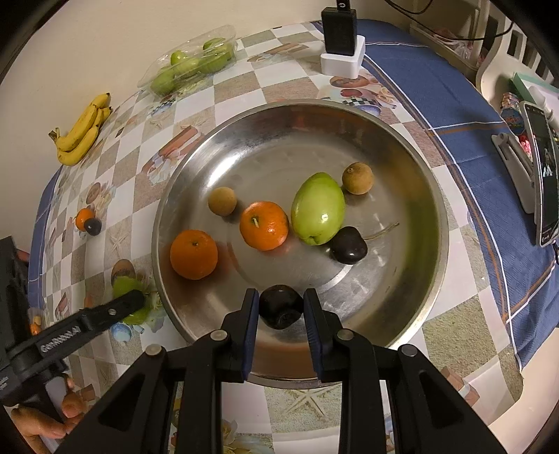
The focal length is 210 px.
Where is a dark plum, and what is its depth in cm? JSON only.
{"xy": [349, 249], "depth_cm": 14.0}
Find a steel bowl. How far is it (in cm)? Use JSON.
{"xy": [412, 167], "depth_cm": 13.6}
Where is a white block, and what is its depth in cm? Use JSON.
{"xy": [341, 66], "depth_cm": 19.5}
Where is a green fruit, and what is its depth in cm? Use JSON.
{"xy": [318, 207], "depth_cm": 13.5}
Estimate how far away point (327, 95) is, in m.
0.20
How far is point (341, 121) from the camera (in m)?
0.17
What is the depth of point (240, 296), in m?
0.17
